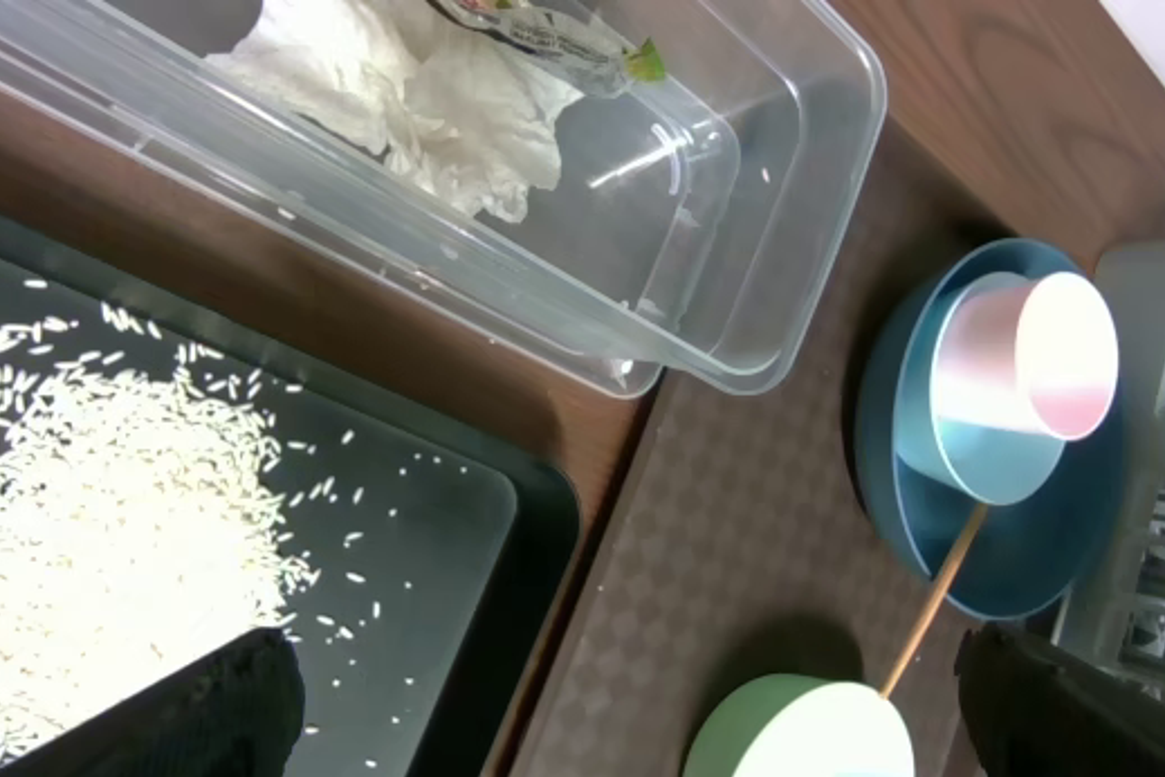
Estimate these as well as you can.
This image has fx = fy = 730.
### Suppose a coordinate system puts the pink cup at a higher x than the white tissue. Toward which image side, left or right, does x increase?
Right.

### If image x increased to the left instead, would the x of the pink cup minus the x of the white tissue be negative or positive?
Negative.

